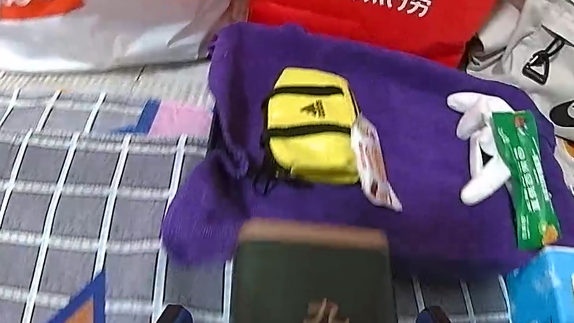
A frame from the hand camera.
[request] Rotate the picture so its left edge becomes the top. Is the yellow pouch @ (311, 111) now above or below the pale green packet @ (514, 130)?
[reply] above
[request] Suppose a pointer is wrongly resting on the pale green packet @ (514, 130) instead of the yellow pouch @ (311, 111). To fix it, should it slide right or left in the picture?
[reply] left
